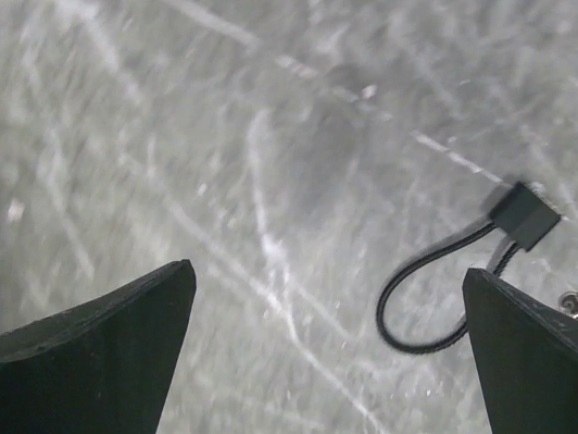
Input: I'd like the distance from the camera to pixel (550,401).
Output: 8.0 centimeters
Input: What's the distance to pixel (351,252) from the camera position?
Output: 31.3 centimeters
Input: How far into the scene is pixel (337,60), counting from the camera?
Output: 29.7 centimeters
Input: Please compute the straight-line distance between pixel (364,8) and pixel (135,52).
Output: 15.1 centimeters
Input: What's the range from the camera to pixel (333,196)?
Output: 31.0 centimeters
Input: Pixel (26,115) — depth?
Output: 34.0 centimeters
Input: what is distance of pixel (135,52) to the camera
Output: 32.0 centimeters
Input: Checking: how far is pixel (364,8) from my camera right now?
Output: 28.9 centimeters
